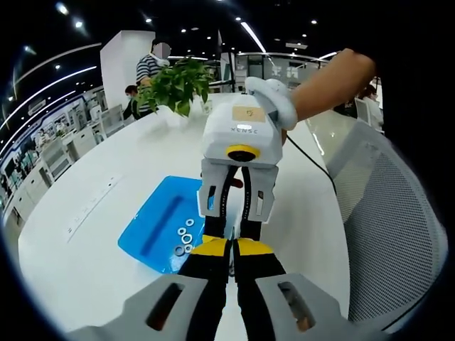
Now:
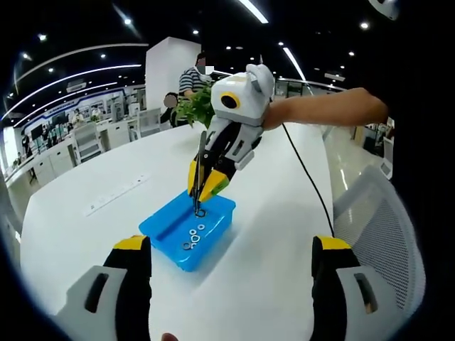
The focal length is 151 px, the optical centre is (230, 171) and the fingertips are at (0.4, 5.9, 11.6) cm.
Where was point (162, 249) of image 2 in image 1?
[150, 264]
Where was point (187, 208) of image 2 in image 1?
[168, 201]
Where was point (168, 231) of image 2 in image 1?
[154, 237]
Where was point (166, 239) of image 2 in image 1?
[153, 248]
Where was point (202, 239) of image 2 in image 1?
[195, 238]
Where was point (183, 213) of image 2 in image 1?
[166, 209]
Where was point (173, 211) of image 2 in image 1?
[154, 209]
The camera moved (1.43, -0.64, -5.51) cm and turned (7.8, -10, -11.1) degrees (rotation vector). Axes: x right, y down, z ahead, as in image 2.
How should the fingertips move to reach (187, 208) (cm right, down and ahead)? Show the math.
In image 1: (168, 201)
Lens distortion: small
Corrected for the turn = (168, 201) rotated by (-7.8, 10, 11.1) degrees = (189, 211)
Shift in y = 211 − 208 = 3 px, too small to triangulate
Depth ≈ 34.0 cm
Right of the camera ≈ -10.3 cm
Down from the camera ≈ 8.8 cm
From the fingertips = (right, down, depth) − fingertips = (-10.3, 8.8, 34.0) − (0.4, 5.9, 11.6) = (-10.7, 2.9, 22.4) cm
Would the fingertips close on that exact spot? no
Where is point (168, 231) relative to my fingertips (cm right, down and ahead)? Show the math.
In image 1: (154, 237)
Lens distortion: too large to triangulate
Depth ≈ 28.1 cm
Right of the camera ≈ -13.1 cm
Down from the camera ≈ 12.8 cm
From the fingertips = (right, down, depth) − fingertips = (-13.1, 12.8, 28.1) − (0.4, 5.9, 11.6) = (-13.5, 6.9, 16.5) cm
Would the fingertips close on that exact spot? no
